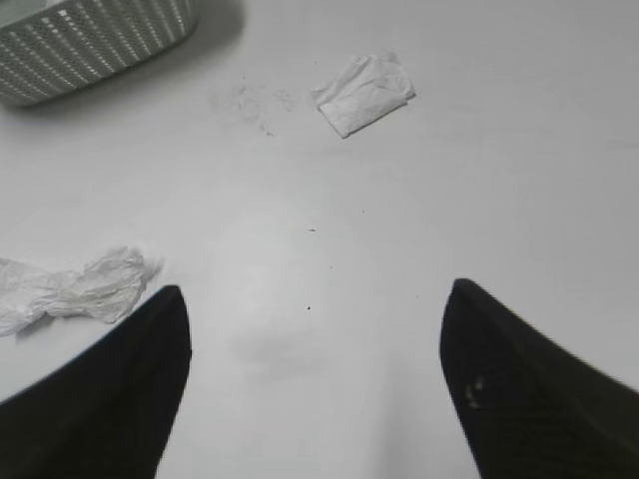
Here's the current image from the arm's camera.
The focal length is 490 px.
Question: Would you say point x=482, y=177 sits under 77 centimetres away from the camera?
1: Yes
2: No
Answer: 1

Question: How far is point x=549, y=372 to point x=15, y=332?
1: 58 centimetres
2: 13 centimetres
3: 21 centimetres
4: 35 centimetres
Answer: 4

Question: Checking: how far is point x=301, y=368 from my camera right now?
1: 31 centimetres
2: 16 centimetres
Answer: 1

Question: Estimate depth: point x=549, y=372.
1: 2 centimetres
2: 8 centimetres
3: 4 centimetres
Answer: 2

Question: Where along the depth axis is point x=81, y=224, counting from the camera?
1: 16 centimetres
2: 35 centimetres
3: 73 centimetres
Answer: 2

